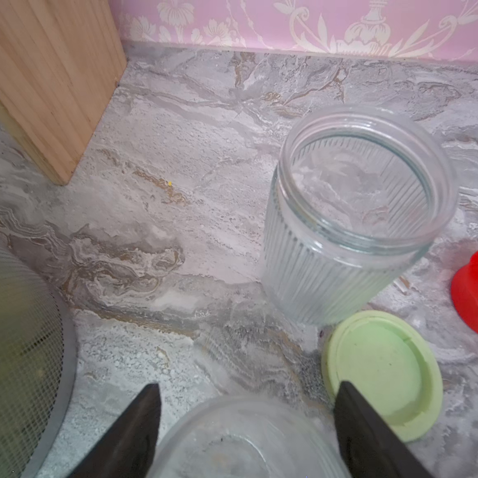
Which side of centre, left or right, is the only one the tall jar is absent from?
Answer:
Left.
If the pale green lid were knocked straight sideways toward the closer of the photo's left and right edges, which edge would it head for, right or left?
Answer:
Right.
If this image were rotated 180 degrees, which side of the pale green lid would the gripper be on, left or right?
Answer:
Right.
